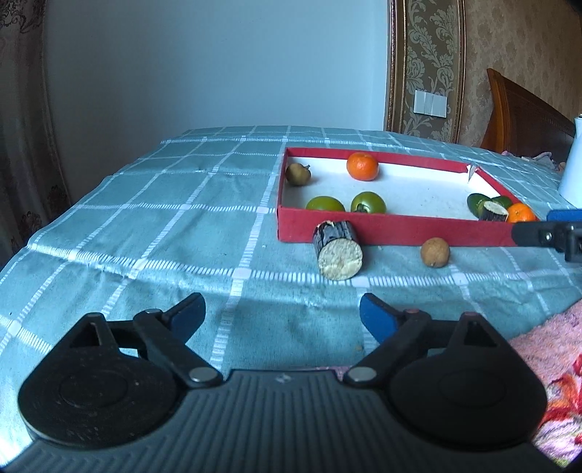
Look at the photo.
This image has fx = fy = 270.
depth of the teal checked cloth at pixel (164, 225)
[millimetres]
Approximately 262 mm.

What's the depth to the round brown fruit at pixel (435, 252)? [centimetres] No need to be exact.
Approximately 20 cm.

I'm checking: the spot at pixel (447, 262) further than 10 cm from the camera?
Yep.

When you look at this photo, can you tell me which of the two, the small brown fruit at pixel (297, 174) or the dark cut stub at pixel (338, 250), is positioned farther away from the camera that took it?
The small brown fruit.

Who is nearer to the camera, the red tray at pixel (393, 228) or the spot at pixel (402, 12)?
The red tray at pixel (393, 228).

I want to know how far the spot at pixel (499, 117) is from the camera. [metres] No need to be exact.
Approximately 0.87 m.

